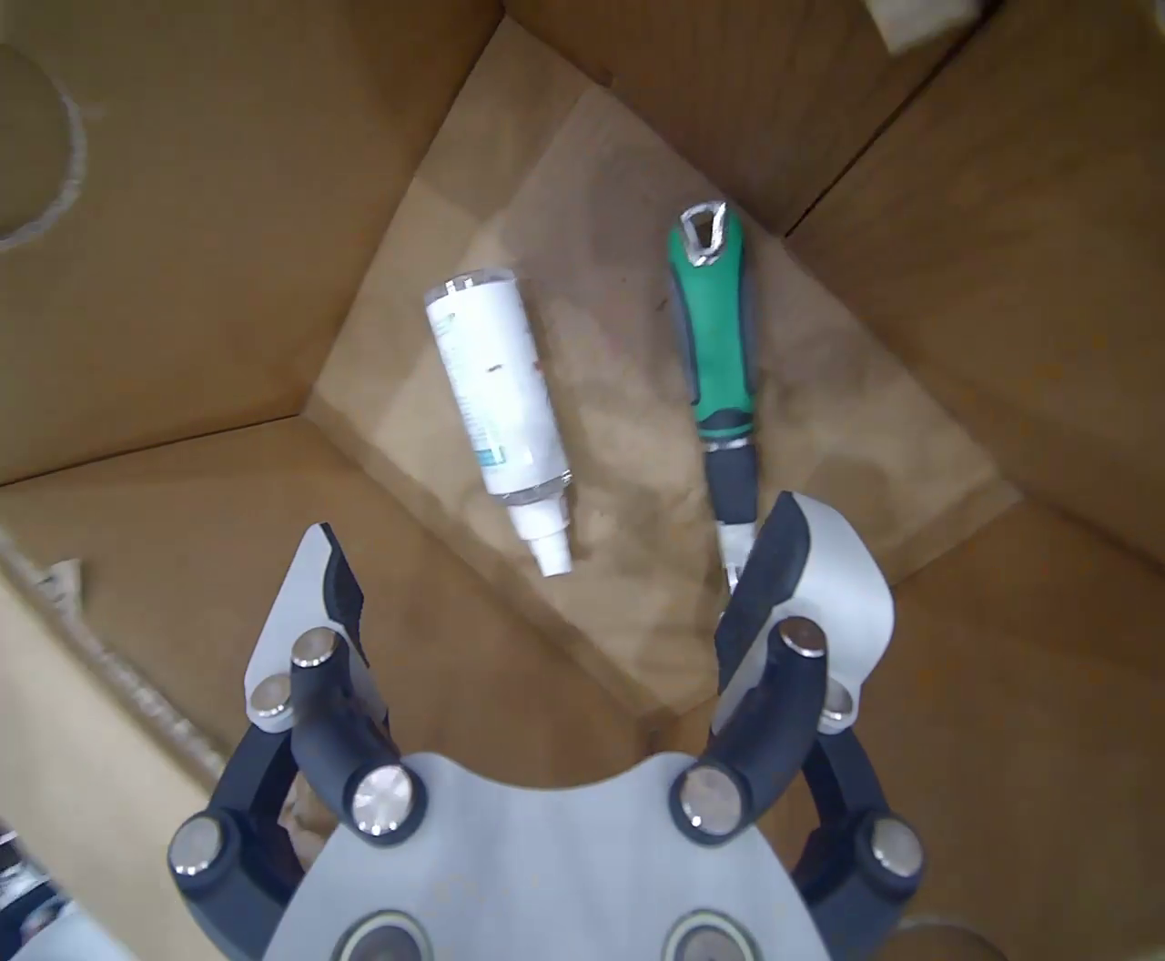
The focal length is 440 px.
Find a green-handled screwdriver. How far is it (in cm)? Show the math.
Location: (714, 337)
Endpoints: (692, 398), (755, 394)
Span in pixels = sqrt((755 - 692)**2 + (398 - 394)**2) = 63 px
True span ~ 2.5 cm
Depth = focal length * true span / span in pixels = 440 * 2.5 / 63 = 17.5 cm
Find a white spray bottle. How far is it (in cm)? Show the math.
Location: (496, 390)
Endpoints: (464, 275), (553, 576)
Span in pixels = sqrt((553 - 464)**2 + (576 - 275)**2) = 314 px
True span ~ 13.9 cm
Depth = focal length * true span / span in pixels = 440 * 13.9 / 314 = 19.5 cm
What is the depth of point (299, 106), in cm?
12.6
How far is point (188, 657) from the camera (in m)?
0.143
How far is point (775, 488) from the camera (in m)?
0.200
